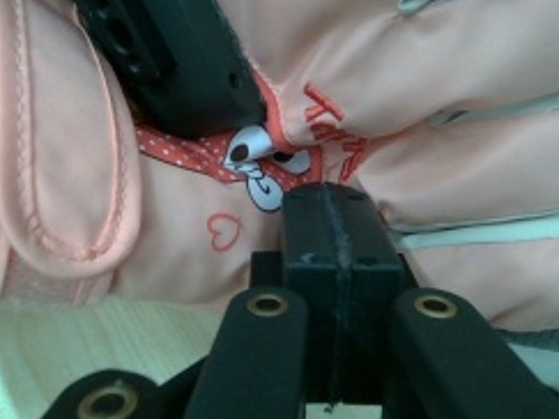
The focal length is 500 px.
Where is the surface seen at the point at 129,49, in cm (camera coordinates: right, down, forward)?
(-2.8, -3.0, 9.0)

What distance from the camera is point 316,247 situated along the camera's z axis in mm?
81

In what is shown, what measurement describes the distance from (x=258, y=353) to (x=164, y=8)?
0.208 ft

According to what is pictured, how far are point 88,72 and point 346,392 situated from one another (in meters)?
0.07

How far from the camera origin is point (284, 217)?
0.09 m

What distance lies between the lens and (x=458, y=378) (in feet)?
0.18

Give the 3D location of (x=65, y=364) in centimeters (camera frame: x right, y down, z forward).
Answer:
(-5.2, 3.8, 12.2)

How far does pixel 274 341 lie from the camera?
0.207 ft

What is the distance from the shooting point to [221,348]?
62 mm

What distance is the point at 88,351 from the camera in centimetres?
12.3

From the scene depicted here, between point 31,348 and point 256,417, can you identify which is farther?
point 31,348

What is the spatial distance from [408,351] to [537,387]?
0.01m

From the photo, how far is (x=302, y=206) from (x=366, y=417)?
4.8 centimetres

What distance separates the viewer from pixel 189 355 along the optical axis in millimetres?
115

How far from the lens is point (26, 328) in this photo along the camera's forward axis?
125 millimetres

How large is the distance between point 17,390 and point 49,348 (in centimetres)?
1.1

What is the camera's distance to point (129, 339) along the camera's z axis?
124 millimetres

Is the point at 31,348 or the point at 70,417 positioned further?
the point at 31,348

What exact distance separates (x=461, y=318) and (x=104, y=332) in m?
0.09

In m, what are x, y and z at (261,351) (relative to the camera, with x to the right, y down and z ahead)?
(-0.002, 0.017, 0.061)
